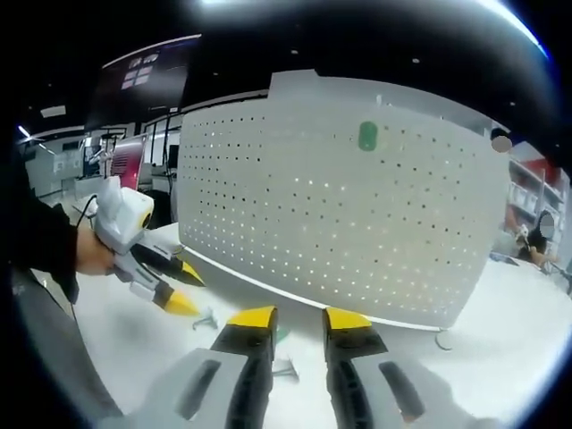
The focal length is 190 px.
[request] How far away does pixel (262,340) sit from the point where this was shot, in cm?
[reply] Approximately 6.7 cm.
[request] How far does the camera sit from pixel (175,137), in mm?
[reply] Approximately 4283 mm.
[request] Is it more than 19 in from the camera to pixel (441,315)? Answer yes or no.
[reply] No.
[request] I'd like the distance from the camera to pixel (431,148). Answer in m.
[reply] Approximately 0.212 m.
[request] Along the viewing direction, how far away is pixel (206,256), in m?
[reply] Approximately 0.437 m.
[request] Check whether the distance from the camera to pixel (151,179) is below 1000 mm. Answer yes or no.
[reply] No.
